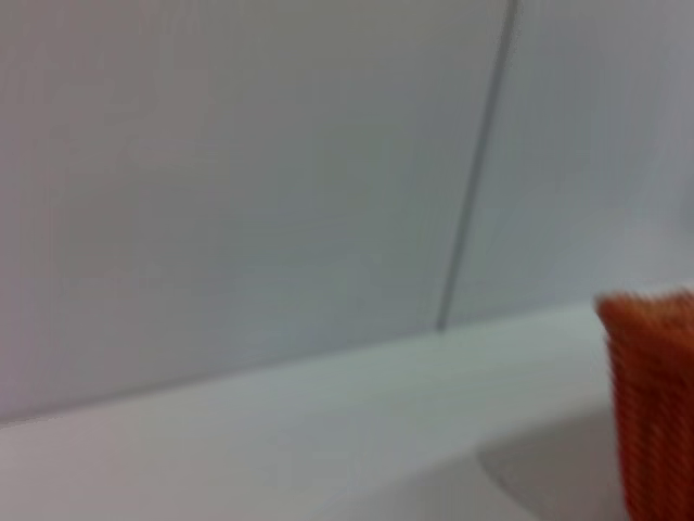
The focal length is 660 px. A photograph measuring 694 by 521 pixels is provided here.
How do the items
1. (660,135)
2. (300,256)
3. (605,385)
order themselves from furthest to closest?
(660,135) > (605,385) > (300,256)

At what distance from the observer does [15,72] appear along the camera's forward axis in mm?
246

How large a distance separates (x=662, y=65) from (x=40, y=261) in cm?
43.6

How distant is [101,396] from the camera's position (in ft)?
1.091

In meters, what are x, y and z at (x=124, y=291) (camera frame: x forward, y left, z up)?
(0.312, 0.101, -0.013)

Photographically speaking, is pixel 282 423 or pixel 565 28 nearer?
pixel 282 423

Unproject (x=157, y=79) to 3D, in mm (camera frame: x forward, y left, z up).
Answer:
(280, 76, 77)

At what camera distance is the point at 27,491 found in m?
0.276

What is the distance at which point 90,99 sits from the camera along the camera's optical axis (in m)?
0.267

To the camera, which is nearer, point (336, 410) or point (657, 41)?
point (336, 410)

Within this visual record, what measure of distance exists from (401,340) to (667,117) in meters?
0.276

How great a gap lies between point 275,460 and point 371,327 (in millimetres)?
129

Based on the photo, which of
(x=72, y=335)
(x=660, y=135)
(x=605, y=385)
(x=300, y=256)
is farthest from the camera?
(x=660, y=135)

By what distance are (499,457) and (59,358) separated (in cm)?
22.5

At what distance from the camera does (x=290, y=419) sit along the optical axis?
1.150ft

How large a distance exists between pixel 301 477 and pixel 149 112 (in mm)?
178

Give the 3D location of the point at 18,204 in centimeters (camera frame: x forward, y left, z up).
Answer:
(26.7, 12.8, 2.4)

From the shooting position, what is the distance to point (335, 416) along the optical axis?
35.9 centimetres

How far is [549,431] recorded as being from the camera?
0.381 meters

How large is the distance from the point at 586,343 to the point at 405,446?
221 mm

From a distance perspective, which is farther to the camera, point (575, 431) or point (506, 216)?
point (506, 216)

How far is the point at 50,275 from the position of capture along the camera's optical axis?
28.7 centimetres

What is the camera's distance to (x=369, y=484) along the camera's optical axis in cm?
31.2
